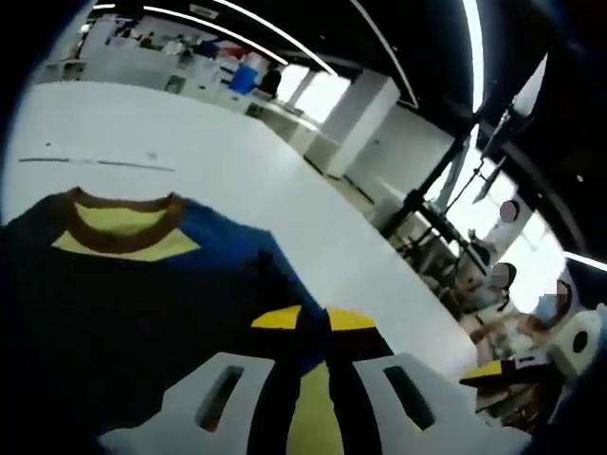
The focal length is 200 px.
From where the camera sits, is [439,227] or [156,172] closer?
[156,172]

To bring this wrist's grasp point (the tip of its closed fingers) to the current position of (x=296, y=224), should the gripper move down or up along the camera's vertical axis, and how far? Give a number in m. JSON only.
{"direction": "up", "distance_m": 0.051}

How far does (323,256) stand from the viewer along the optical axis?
268 mm

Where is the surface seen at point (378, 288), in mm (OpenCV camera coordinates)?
(100, 97, 281)

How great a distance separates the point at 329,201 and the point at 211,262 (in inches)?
13.25

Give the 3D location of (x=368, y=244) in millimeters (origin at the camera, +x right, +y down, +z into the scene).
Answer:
(112, 39, 391)

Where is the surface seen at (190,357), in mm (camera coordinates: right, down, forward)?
(-76, 83, 88)

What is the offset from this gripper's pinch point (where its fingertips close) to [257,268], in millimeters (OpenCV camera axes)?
(-47, -10, 53)

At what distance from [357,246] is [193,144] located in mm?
348

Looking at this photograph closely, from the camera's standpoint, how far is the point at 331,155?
12.071ft

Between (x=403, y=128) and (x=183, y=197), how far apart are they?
15.678 ft

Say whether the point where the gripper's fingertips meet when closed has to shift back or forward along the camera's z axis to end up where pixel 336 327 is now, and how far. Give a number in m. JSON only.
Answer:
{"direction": "back", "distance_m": 0.036}

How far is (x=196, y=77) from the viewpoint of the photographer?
50.92 inches

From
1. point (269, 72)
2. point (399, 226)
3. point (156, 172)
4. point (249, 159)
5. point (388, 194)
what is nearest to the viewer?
point (156, 172)

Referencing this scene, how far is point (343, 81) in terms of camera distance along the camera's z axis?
4045mm

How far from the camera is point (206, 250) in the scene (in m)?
0.16

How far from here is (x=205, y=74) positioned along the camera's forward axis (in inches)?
52.37

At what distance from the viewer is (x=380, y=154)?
4.16m

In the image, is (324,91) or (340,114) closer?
(340,114)

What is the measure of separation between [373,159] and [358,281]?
4489mm

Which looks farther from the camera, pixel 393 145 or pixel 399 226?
pixel 393 145

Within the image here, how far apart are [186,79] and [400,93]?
414.4 cm

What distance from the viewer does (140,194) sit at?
5.99 inches

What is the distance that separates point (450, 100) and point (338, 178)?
2953 millimetres

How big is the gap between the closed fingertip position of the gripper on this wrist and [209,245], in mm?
104

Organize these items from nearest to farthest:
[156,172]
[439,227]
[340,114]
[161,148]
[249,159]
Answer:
1. [156,172]
2. [161,148]
3. [249,159]
4. [439,227]
5. [340,114]

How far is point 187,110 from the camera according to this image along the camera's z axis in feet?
1.38
